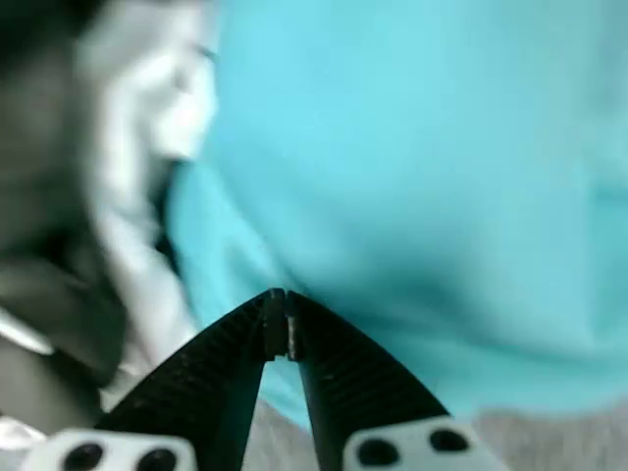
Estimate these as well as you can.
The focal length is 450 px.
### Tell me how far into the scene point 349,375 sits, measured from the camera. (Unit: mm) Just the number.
95

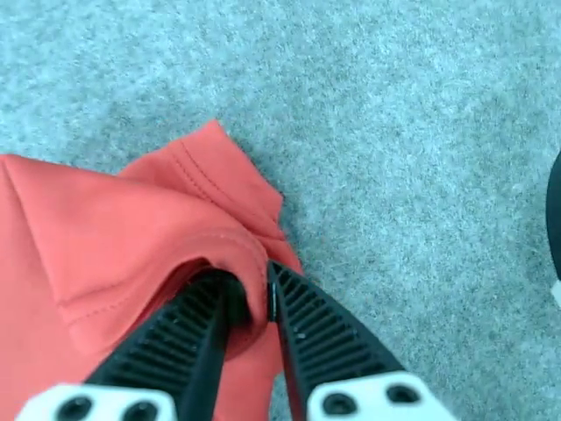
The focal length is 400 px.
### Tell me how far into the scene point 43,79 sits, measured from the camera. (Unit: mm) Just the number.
213

